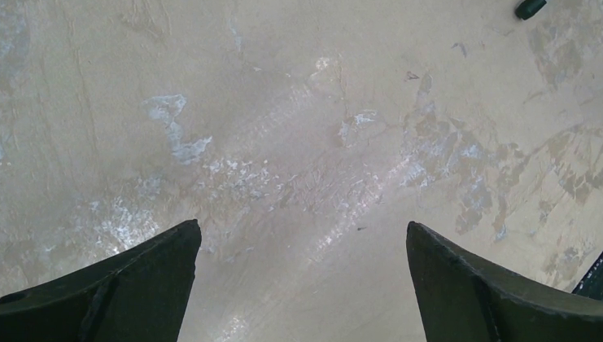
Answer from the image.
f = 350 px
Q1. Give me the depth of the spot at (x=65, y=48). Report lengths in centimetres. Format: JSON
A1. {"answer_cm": 25.9}

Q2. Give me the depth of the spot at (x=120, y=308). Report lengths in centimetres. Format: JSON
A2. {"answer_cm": 9.0}

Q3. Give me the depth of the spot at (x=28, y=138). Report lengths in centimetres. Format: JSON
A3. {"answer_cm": 25.4}

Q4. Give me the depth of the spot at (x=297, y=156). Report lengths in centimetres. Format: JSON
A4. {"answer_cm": 31.0}

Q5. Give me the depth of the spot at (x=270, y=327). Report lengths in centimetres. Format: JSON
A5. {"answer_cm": 30.7}

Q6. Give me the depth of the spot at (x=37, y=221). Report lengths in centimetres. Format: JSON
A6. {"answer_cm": 25.7}

